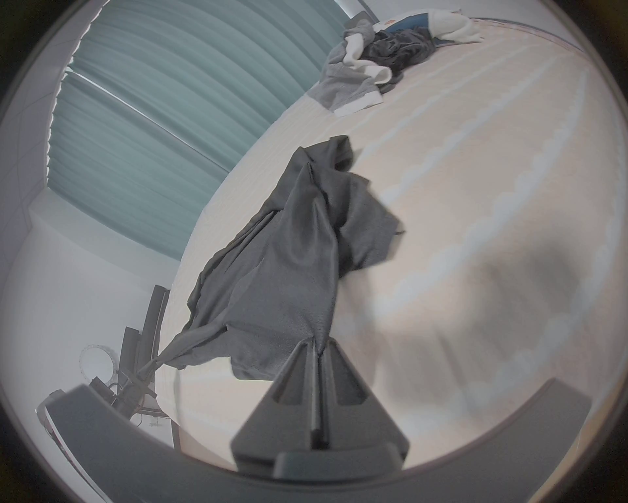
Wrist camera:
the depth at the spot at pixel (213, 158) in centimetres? 131.6 cm.
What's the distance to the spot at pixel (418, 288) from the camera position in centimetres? 9.6 cm.
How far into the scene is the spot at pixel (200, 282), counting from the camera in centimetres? 33.7 cm.
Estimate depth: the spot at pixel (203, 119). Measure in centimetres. 102.9 cm.
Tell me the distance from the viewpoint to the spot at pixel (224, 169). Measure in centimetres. 142.5 cm.
